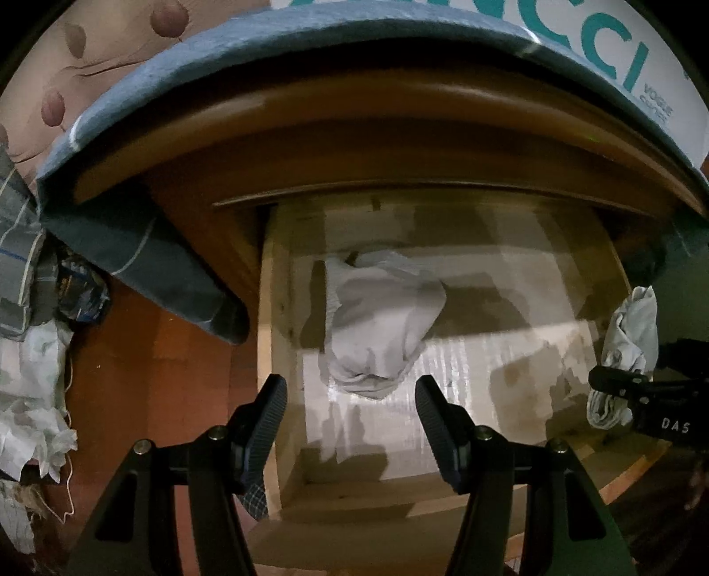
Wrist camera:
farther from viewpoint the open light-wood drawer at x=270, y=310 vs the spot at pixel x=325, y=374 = the spot at pixel x=325, y=374
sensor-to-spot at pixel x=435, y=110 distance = 6.1 centimetres
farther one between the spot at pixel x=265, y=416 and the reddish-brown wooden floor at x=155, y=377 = the reddish-brown wooden floor at x=155, y=377
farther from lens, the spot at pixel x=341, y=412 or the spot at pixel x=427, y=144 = the spot at pixel x=341, y=412
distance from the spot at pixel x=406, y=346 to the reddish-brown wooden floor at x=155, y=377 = 60.5 centimetres
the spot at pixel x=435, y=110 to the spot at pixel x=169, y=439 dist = 66.6 centimetres
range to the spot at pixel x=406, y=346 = 16.7 centimetres
